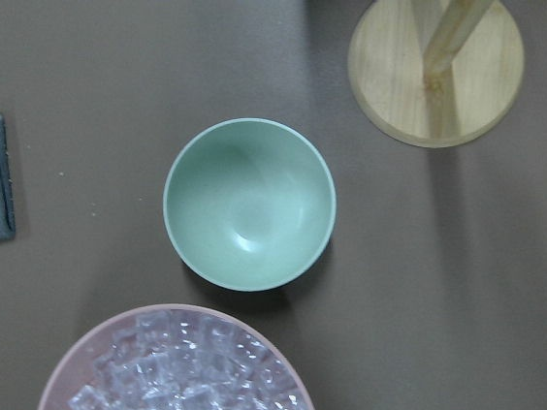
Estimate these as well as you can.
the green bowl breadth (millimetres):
135
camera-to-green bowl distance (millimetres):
402
